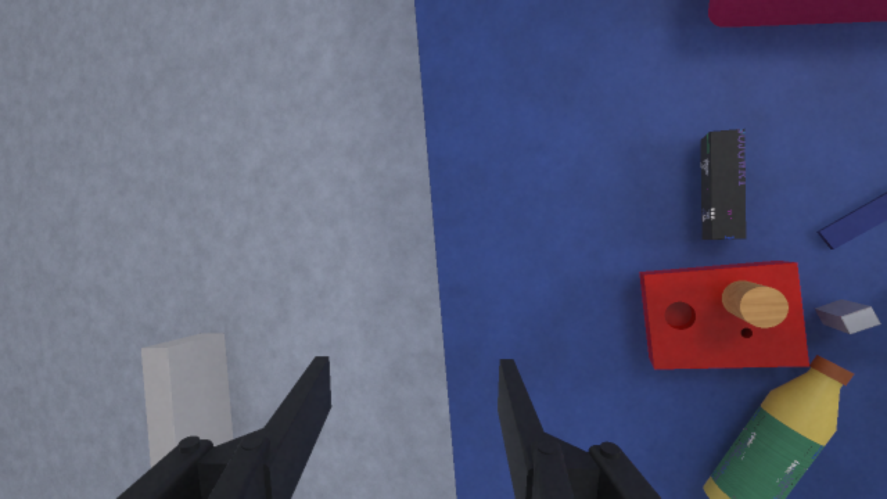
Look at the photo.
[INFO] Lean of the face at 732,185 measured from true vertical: 90 degrees
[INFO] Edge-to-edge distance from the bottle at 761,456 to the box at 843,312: 29 millimeters
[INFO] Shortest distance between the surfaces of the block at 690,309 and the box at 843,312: 26 millimeters
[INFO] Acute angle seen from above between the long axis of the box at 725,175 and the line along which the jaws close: 88 degrees
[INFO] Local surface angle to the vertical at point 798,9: 0 degrees
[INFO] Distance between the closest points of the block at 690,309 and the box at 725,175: 26 millimeters
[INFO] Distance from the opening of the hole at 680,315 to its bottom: 20 millimeters
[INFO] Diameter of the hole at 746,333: 10 millimeters
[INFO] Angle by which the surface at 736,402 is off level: 0 degrees
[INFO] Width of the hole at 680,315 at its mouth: 28 millimeters
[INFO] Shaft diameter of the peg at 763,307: 35 millimeters
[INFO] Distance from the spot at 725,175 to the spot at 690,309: 138 millimeters
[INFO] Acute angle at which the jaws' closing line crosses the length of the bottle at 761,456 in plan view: 62 degrees
